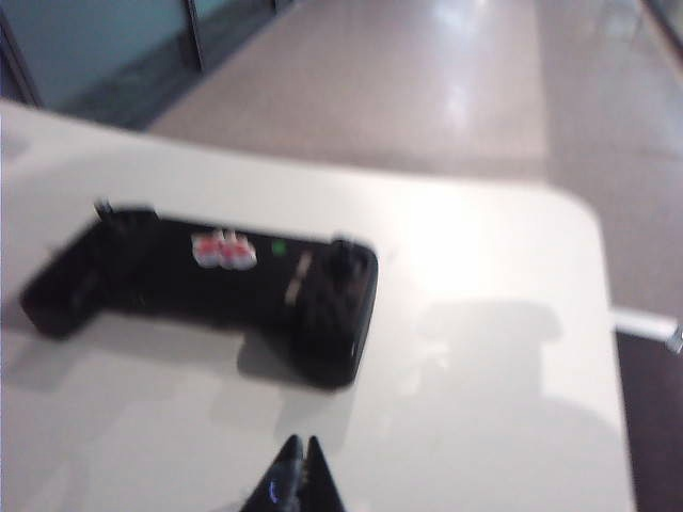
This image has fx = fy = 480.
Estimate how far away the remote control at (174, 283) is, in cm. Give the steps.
Real size ≈ 22.1 cm
Endpoints: (50, 260), (370, 320)
Size in pixels = √((370 − 50)² + (320 − 260)²) = 326 px
Distance = focal length × real size ÷ size in pixels = 480 × 22.1 ÷ 326 = 32.5 cm
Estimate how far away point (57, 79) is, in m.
1.504
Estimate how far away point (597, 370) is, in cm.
30.5
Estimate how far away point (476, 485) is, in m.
0.254
